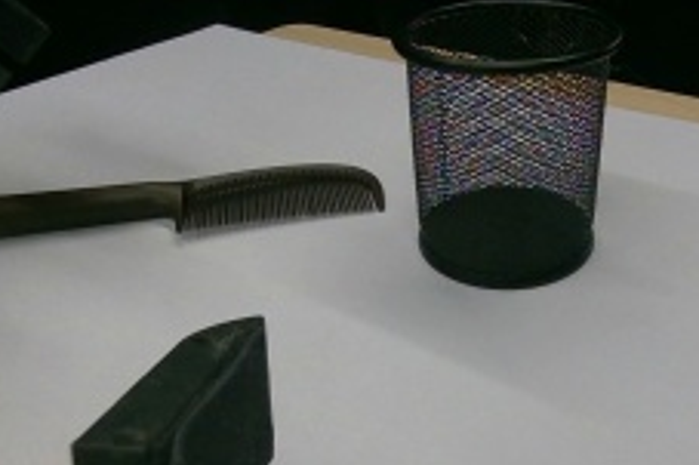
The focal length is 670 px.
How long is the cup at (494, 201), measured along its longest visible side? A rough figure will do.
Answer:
about 0.13 m
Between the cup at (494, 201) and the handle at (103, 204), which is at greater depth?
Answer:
the handle
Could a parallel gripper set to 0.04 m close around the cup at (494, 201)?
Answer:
no
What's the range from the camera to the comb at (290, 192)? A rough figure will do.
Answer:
about 0.35 m
